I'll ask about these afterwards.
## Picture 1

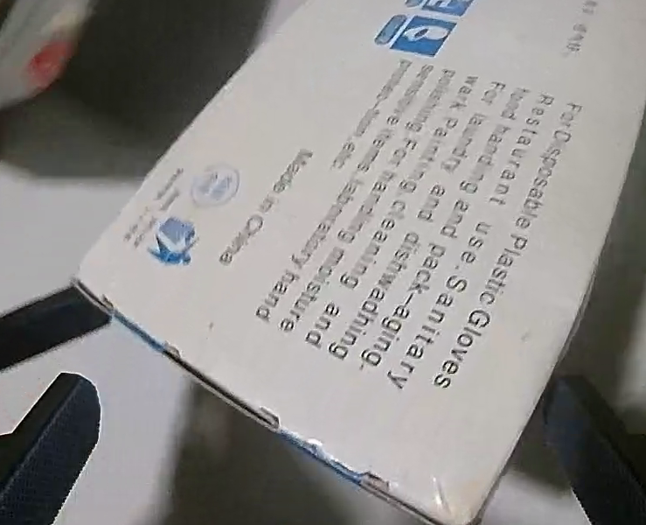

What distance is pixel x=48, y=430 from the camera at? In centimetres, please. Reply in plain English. The scene depth at pixel x=48, y=430 is 8.8 cm.
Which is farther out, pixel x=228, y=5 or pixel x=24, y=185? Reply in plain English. Of the pair pixel x=228, y=5 and pixel x=24, y=185, the one farther out is pixel x=24, y=185.
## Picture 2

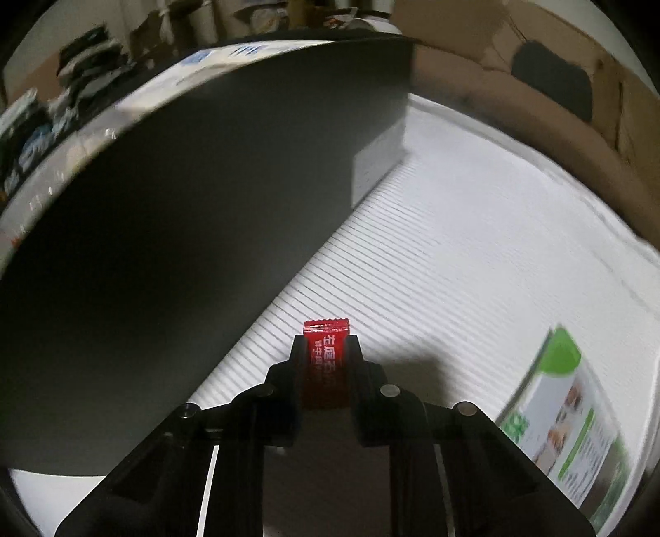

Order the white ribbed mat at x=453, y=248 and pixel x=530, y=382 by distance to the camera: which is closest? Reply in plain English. Out of the white ribbed mat at x=453, y=248 and pixel x=530, y=382, closest to the camera is pixel x=530, y=382.
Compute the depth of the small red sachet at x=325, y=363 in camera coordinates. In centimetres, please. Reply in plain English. Measured from the camera, the small red sachet at x=325, y=363 is 12.0 cm away.
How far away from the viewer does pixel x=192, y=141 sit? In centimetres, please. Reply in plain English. Pixel x=192, y=141 has a depth from the camera of 6.2 cm.
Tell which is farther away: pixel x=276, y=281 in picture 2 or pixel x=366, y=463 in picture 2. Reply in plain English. Between pixel x=276, y=281 in picture 2 and pixel x=366, y=463 in picture 2, the one lying at greater depth is pixel x=276, y=281 in picture 2.
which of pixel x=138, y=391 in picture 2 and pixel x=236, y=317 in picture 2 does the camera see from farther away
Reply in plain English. Of the pair pixel x=138, y=391 in picture 2 and pixel x=236, y=317 in picture 2, the one farther out is pixel x=236, y=317 in picture 2.
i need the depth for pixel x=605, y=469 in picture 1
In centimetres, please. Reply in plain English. The image puts pixel x=605, y=469 in picture 1 at a depth of 8.2 cm.
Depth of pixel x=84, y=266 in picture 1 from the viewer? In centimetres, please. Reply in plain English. The image puts pixel x=84, y=266 in picture 1 at a depth of 16.0 cm.
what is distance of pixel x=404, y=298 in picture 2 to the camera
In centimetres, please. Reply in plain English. Looking through the camera, pixel x=404, y=298 in picture 2 is about 14.8 cm away.
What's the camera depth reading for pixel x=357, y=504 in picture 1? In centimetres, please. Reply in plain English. The image puts pixel x=357, y=504 in picture 1 at a depth of 21.7 cm.
